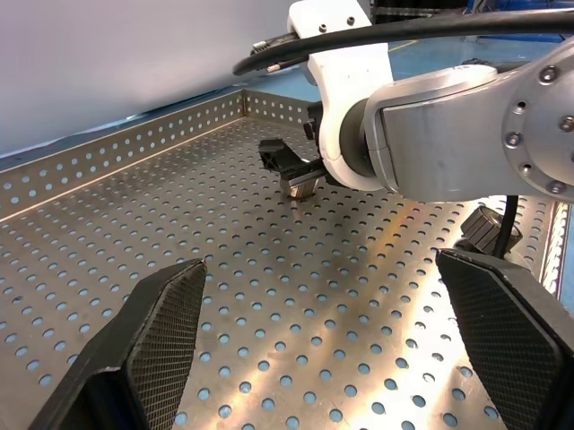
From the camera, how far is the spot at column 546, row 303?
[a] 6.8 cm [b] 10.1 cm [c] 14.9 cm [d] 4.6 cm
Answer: [a] 6.8 cm
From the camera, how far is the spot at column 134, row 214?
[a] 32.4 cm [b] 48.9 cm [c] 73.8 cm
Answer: [a] 32.4 cm
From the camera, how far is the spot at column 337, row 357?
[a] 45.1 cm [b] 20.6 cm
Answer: [b] 20.6 cm
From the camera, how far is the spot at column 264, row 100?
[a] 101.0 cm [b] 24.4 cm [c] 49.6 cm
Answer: [c] 49.6 cm
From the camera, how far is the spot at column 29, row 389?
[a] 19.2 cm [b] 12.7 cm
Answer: [a] 19.2 cm
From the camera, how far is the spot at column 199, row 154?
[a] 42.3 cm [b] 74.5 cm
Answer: [a] 42.3 cm
